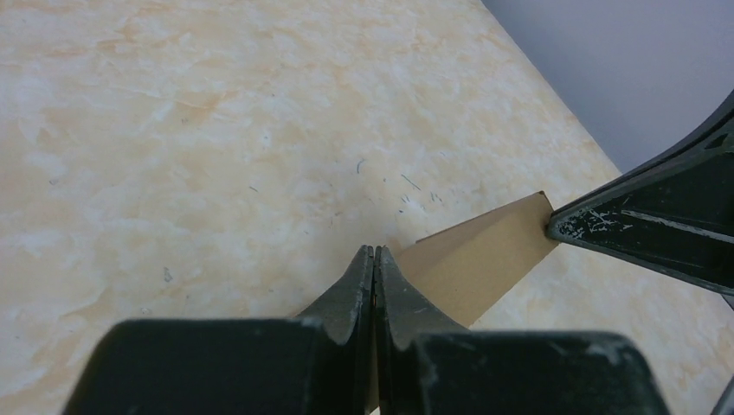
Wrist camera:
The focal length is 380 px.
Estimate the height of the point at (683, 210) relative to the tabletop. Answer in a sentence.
Its height is 18.6cm.
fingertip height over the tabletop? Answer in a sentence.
The tips are 13.9cm up.
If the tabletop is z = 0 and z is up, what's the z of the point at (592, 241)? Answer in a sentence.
Its height is 14.8cm.
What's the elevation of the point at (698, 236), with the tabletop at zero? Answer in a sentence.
It's 18.3cm up.
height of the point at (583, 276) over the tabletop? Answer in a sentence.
It's 0.0cm up.
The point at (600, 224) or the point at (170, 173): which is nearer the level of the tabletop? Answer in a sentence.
The point at (170, 173) is lower.
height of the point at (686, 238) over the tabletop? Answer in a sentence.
It's 17.9cm up.
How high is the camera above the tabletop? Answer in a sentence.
It's 26.5cm up.
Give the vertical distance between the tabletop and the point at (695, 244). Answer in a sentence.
Its height is 18.0cm.
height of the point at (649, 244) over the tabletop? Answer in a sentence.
Its height is 16.6cm.
